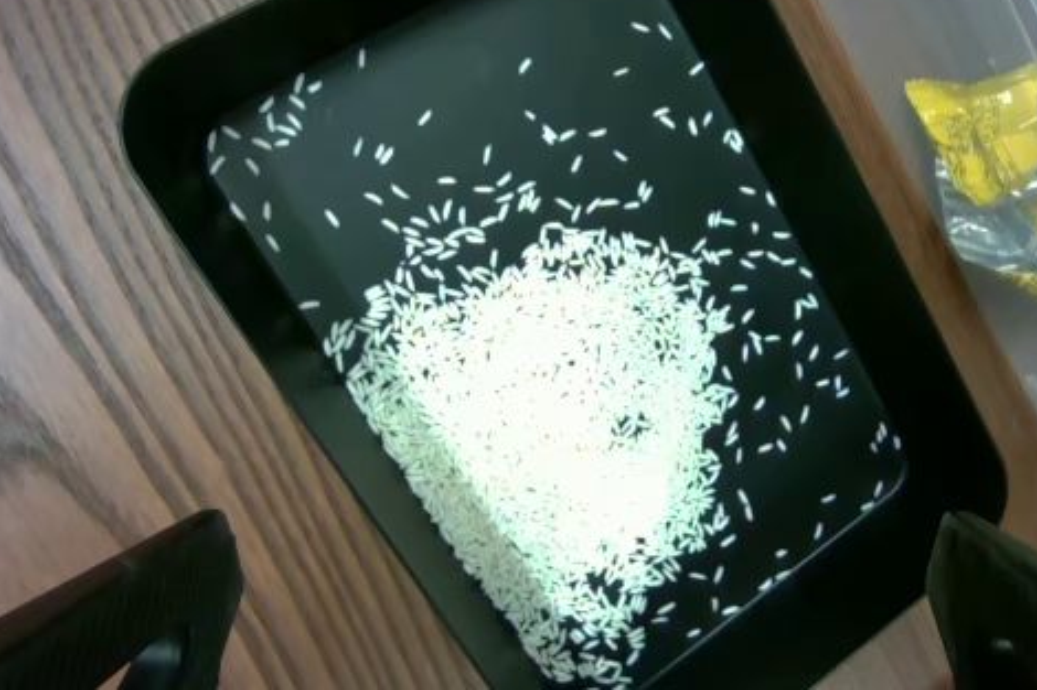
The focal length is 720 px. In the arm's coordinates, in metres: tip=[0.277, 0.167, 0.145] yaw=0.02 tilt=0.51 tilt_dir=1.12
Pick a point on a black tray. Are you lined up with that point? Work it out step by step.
Black tray: pixel (356, 7)
Spot straight below the gripper: (476, 390)
Gap right in the image ≈ -0.040 m
Gap up in the image ≈ 0.119 m
Image right, in the arm's axes = (cos(yaw), sin(yaw)) = (cos(0.02), sin(0.02)) = (1.000, 0.020)
Image up, in the arm's axes = (-sin(yaw), cos(yaw)) = (-0.020, 1.000)
Move = gap right * image right + gap up * image up = -0.040 * (1.000, 0.020) + 0.119 * (-0.020, 1.000) = (-0.042, 0.118) m
New position = tip + move = (0.277, 0.167) + (-0.042, 0.118) = (0.235, 0.285) m
Distance to move = sqrt((-0.042)^2 + 0.118^2) = 0.125 m
Lined up (within 0.02 m)? 0.125 >= 0.02, so no
